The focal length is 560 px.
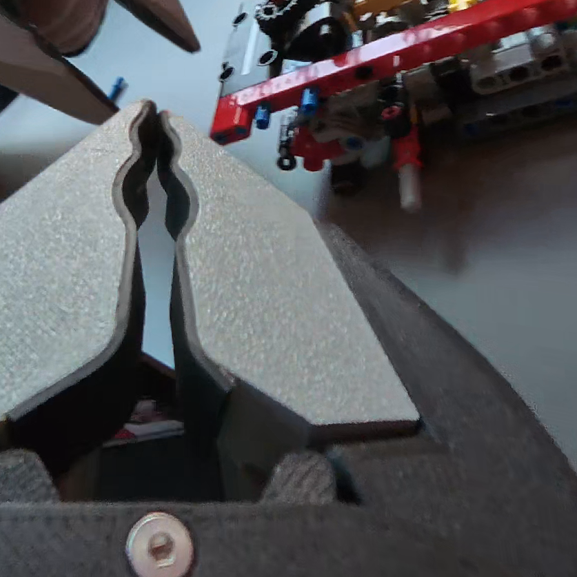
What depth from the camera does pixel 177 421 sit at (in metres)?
0.189

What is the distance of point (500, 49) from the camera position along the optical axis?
175 mm

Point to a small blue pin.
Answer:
(118, 83)

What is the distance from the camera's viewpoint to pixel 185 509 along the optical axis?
57 mm

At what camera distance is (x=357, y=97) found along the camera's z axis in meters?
0.176

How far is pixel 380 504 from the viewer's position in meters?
0.067

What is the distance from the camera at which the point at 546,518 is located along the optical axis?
2.75 inches
